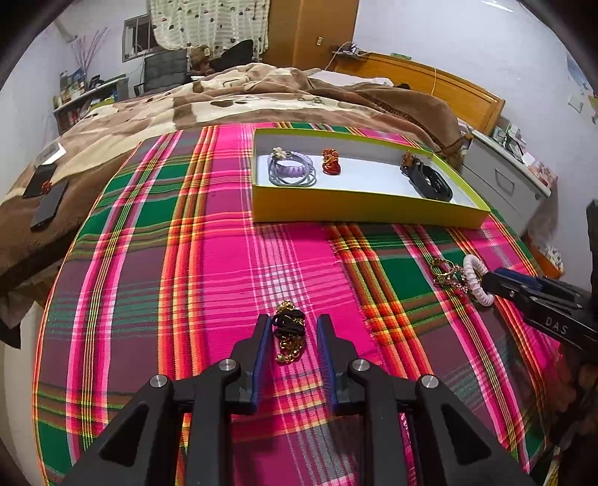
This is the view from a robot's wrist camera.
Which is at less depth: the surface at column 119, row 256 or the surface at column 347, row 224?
surface at column 119, row 256

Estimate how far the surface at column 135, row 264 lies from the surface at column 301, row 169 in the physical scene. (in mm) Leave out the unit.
185

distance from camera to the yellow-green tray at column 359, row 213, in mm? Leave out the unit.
188

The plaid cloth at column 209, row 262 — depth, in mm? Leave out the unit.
152

